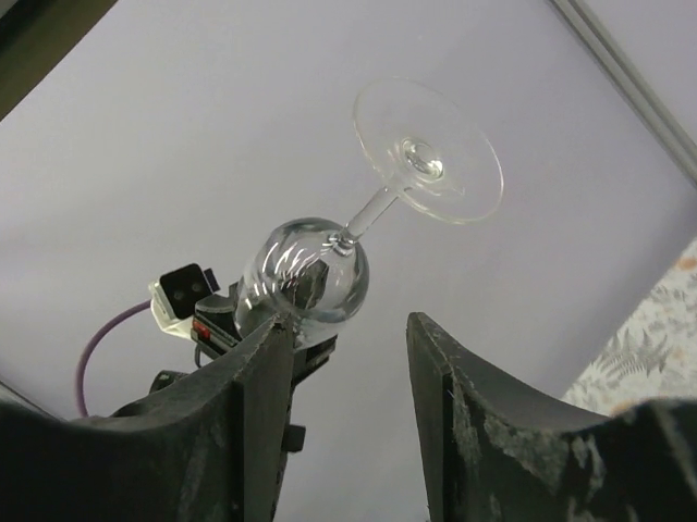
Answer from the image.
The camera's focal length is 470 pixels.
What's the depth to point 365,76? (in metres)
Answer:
0.74
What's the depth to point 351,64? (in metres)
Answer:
0.73
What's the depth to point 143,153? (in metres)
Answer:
0.69
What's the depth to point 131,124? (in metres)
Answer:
0.68
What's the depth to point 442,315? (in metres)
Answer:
0.79
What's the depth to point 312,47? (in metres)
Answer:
0.72
